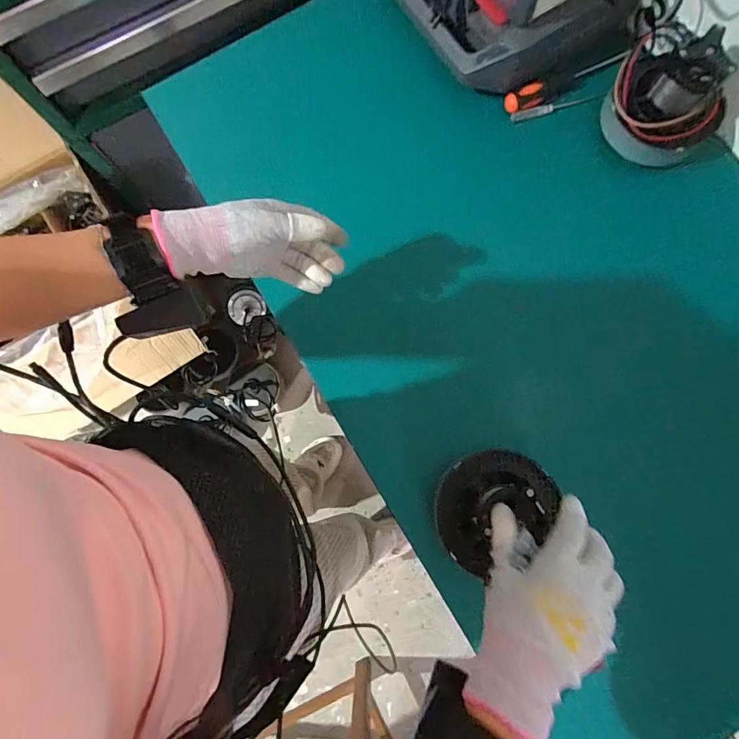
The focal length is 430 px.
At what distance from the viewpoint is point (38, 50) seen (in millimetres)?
560

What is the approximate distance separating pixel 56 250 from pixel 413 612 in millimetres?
1173

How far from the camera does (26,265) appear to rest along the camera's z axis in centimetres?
30.8

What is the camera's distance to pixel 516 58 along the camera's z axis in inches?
20.02

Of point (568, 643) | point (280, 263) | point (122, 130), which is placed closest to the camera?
point (568, 643)

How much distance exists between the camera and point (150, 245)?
34.0 cm

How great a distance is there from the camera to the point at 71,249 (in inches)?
12.48

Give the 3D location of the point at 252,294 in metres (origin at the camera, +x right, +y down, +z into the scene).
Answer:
(-0.321, -0.206, 1.186)

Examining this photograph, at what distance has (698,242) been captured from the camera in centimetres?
50.6

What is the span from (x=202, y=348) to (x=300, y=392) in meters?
0.363

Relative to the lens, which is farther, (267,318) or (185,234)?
(267,318)

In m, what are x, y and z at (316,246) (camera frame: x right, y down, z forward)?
(-0.051, -0.118, 0.414)

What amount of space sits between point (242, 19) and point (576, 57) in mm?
511

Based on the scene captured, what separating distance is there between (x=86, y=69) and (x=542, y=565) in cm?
82.3

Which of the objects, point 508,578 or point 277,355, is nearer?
point 508,578

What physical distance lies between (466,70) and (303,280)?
0.350m

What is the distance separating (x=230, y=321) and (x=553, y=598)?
1076 millimetres

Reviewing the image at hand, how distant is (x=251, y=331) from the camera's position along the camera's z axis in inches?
47.07

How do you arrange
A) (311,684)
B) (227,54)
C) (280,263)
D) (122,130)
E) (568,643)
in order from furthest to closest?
(311,684)
(122,130)
(227,54)
(280,263)
(568,643)

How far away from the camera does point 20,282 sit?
1.011 feet

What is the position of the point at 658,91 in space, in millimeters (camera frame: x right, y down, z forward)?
(326, -313, 486)

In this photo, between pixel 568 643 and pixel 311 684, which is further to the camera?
pixel 311 684

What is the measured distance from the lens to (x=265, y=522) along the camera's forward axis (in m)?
0.447
